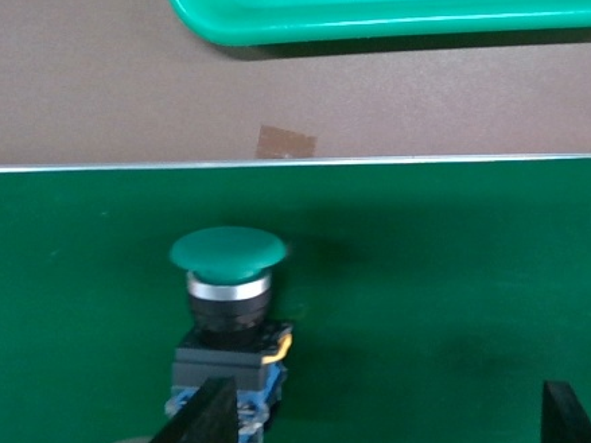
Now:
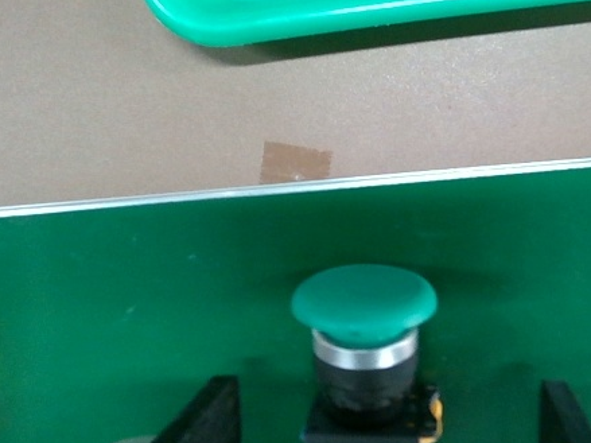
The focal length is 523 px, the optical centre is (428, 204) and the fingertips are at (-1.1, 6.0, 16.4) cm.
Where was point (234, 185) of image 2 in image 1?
[232, 159]
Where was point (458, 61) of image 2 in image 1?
[425, 69]
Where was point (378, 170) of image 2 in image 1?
[354, 154]
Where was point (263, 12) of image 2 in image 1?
[267, 19]
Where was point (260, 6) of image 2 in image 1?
[264, 13]
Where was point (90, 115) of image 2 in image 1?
[114, 93]
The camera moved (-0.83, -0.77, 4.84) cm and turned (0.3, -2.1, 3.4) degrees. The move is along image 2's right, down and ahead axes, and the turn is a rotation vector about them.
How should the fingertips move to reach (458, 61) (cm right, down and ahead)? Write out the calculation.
Match in image 1: (425, 69)
Lens distortion: small
Corrected for the turn = (425, 69) rotated by (-0.3, 2.1, -3.4) degrees = (436, 72)
Shift in x = 436 − 458 = -22 px
Pixels from centre = 436 − 428 = 8 px
Depth = (focal length × move right − pixels from centre × move ahead) ÷ shift = (523 × (-0.83) − 8 × 4.84) ÷ (-22) = (-434.09 − 38.72) ÷ (-22) = -472.81 ÷ (-22) = 21.5 cm
Right of the camera = (x − centre x) × depth ÷ focal length = (458 − 428) × 21.5 ÷ 523 = 1.2 cm
Down from the camera = (y − centre y) × depth ÷ focal length = (61 − 204) × 21.5 ÷ 523 = -5.9 cm
From the fingertips = (right, down, depth) − fingertips = (1.2, -5.9, 21.5) − (-1.1, 6.0, 16.4) = (2.3, -11.9, 5.1) cm
If I closed now, would that point be between the fingertips? no
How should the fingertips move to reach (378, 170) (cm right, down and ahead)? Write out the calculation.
Match in image 1: (354, 154)
Lens distortion: small
Corrected for the turn = (354, 154) rotated by (-0.3, 2.1, -3.4) degrees = (371, 161)
Shift in y = 161 − 170 = -9 px, too small to triangulate
Depth ≈ 22.6 cm
Right of the camera = (x − centre x) × depth ÷ focal length = (378 − 428) × 22.6 ÷ 523 = -2.2 cm
Down from the camera = (y − centre y) × depth ÷ focal length = (170 − 204) × 22.6 ÷ 523 = -1.5 cm
From the fingertips = (right, down, depth) − fingertips = (-2.2, -1.5, 22.6) − (-1.1, 6.0, 16.4) = (-1.1, -7.5, 6.2) cm
If I closed now, would that point be between the fingertips? no
